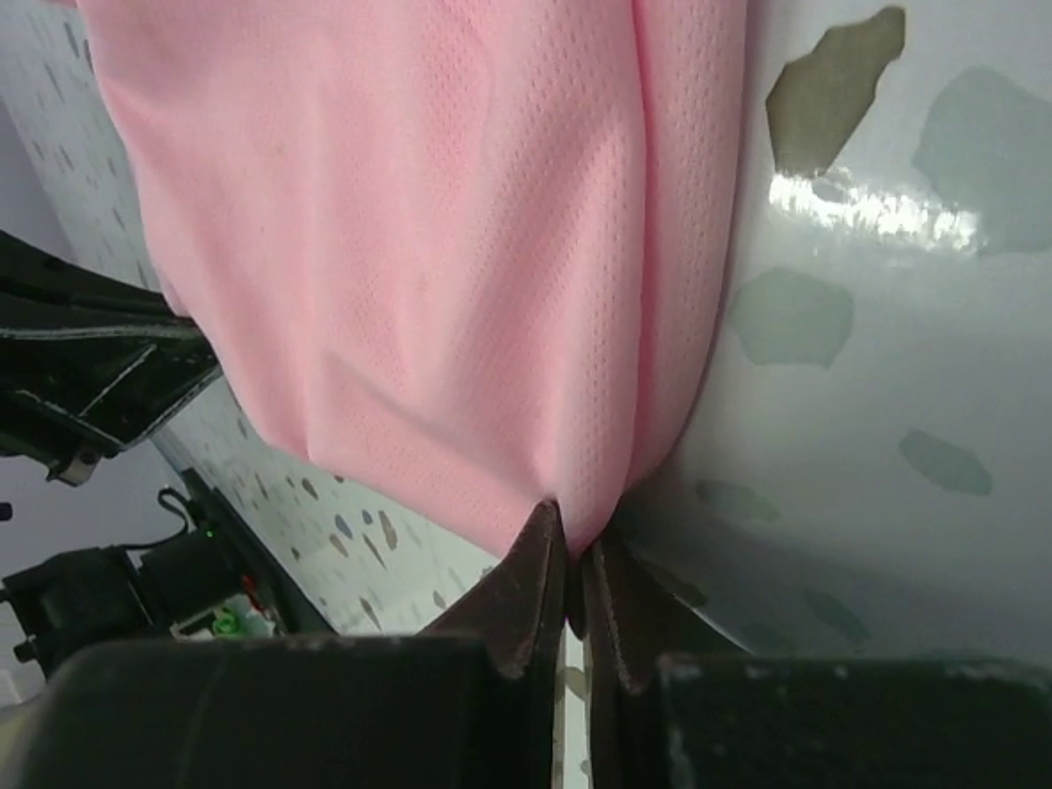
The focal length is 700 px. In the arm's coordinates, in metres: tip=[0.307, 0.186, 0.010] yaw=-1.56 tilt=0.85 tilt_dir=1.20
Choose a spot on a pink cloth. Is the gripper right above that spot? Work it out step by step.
Pink cloth: pixel (436, 217)
Going straight down, the gripper lands at: (593, 507)
Offset right in the picture ≈ -0.025 m
Offset up in the picture ≈ 0.061 m
Picture right, in the arm's axes = (cos(yaw), sin(yaw)) = (cos(-1.56), sin(-1.56)) = (0.011, -1.000)
Picture up, in the arm's axes = (-sin(yaw), cos(yaw)) = (1.000, 0.011)
Move = offset right · picture right + offset up · picture up = -0.025 · (0.011, -1.000) + 0.061 · (1.000, 0.011) = (0.061, 0.026) m
Goal = tip + move = (0.307, 0.186) + (0.061, 0.026) = (0.368, 0.212) m
Length of the move = √(0.061² + 0.026²) = 0.066 m
Lined up (within 0.02 m)? 0.066 ≥ 0.02, so no
